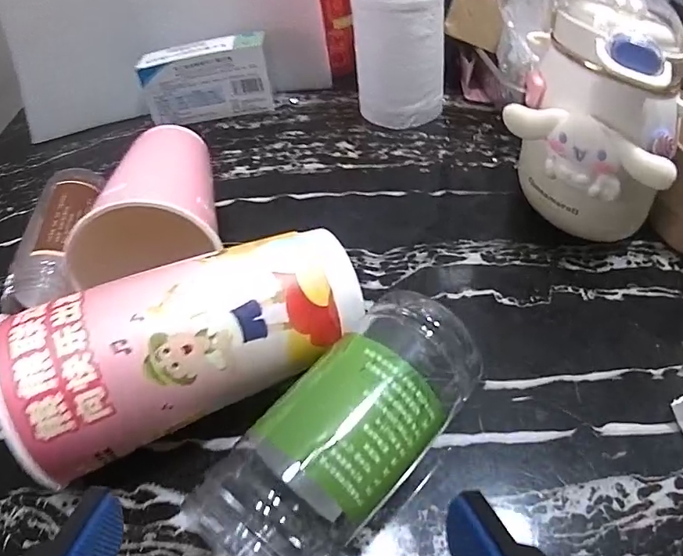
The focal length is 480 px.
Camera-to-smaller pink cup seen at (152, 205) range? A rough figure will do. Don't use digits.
Twenty-two centimetres.
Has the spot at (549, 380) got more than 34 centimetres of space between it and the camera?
No.
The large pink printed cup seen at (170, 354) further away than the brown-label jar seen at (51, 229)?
No.
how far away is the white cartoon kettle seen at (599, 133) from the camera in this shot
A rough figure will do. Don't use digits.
Twenty-two centimetres.
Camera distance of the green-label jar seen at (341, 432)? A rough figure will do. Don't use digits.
Sixteen centimetres.
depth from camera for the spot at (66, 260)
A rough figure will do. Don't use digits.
Twenty-three centimetres.
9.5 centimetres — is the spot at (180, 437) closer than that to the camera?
No.
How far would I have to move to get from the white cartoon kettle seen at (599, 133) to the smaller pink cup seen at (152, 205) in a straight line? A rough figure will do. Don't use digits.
Twenty-three centimetres.
